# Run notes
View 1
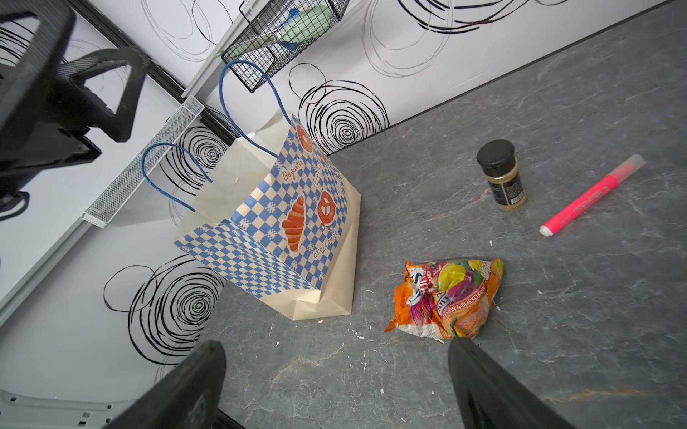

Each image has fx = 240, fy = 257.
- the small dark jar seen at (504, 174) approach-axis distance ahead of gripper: 23.2 cm.
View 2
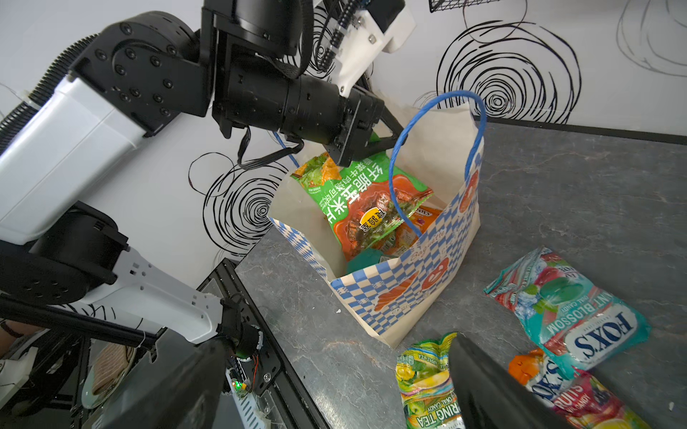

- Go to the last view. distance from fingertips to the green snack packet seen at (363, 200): 18.9 cm.
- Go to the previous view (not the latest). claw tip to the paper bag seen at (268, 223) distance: 23.3 cm.
